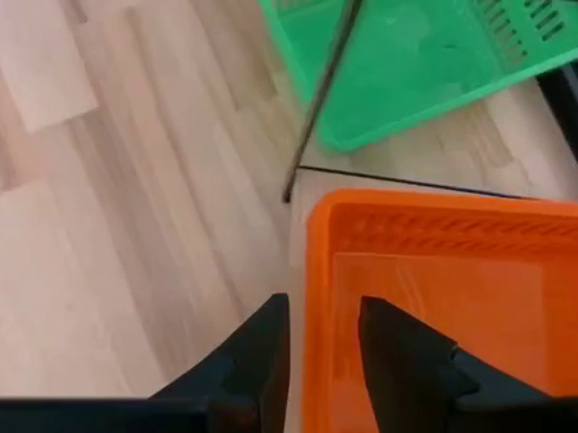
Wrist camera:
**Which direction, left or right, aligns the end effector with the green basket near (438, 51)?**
right

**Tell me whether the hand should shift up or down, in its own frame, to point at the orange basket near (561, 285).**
down

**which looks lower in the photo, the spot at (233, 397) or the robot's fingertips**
the spot at (233, 397)

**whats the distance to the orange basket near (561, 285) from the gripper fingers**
about 13.7 centimeters

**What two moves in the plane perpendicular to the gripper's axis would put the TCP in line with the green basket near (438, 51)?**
8.2 centimeters to the right, then 7.1 centimeters up

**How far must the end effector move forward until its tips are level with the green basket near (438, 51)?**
about 19.0 centimeters

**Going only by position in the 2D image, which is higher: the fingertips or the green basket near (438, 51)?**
the green basket near (438, 51)

